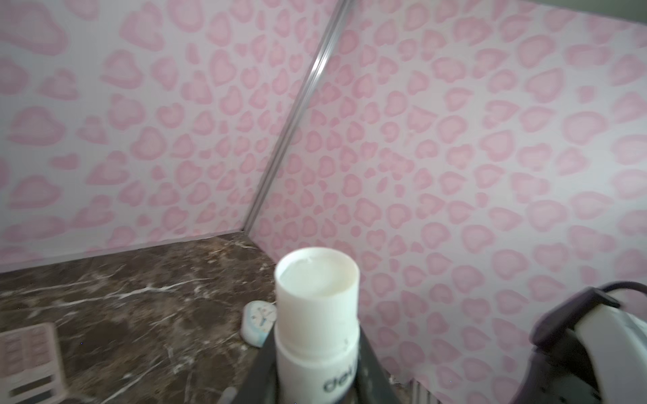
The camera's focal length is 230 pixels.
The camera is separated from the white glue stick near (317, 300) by 0.054 m.
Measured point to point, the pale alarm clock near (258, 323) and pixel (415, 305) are 0.444 m apart.
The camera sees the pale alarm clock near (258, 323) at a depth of 0.506 m.
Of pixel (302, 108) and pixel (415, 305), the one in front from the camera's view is pixel (415, 305).
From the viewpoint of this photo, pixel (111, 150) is 0.450 m away.
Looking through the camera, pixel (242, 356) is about 0.458 m away.
